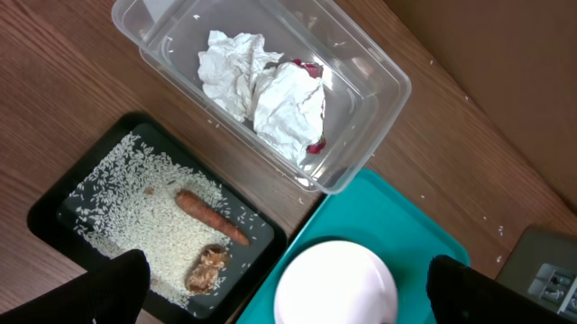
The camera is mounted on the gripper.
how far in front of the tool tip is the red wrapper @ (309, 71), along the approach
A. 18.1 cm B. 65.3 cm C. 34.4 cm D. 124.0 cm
C
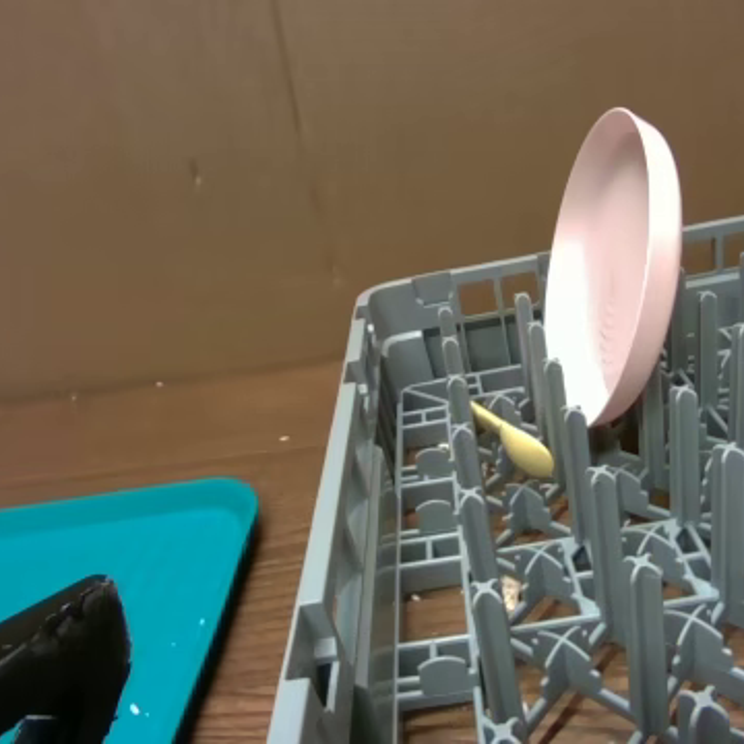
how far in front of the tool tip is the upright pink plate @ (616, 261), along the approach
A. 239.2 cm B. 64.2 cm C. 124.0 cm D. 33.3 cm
D
